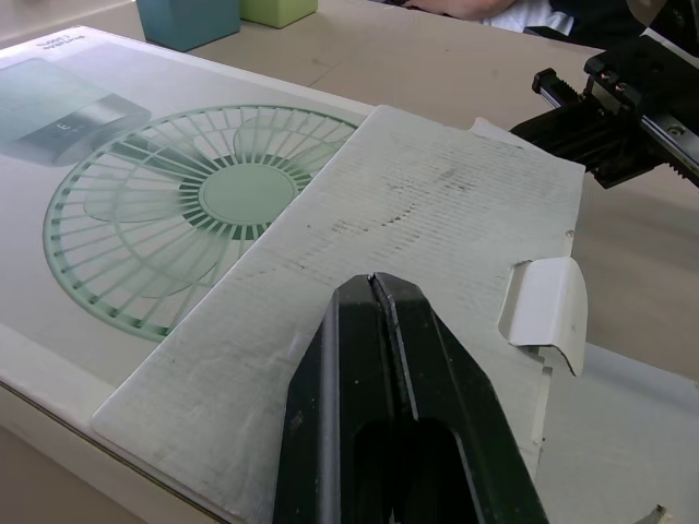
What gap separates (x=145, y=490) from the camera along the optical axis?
7.8 centimetres

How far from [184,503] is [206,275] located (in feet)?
0.174

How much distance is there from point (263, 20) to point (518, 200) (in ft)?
1.321

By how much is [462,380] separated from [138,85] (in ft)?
0.567

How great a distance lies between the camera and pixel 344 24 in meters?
0.474

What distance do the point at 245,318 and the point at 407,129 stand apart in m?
0.102

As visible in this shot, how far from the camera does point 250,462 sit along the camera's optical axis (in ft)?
0.255

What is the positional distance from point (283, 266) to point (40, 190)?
78 mm

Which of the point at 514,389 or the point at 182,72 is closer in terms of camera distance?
the point at 514,389

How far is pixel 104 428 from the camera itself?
0.080 metres

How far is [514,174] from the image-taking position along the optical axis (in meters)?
0.151

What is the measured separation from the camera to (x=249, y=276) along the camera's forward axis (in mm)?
109

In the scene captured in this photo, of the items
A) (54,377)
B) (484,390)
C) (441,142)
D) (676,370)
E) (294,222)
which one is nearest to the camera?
(484,390)

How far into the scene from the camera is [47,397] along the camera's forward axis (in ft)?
0.276

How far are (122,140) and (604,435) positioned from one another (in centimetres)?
21.0

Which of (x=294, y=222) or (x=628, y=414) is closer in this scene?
(x=294, y=222)

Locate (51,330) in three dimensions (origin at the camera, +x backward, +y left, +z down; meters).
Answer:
(-0.094, 0.066, 0.015)

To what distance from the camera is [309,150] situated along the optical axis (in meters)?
0.151

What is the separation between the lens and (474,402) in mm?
62

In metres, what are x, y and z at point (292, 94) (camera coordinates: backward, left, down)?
(-0.178, 0.024, -0.069)

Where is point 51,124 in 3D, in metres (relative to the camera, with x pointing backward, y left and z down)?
(-0.149, 0.104, -0.047)

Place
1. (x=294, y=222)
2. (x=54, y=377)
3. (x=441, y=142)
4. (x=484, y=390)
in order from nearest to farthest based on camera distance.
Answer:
(x=484, y=390) → (x=54, y=377) → (x=294, y=222) → (x=441, y=142)

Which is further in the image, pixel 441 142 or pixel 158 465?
pixel 441 142
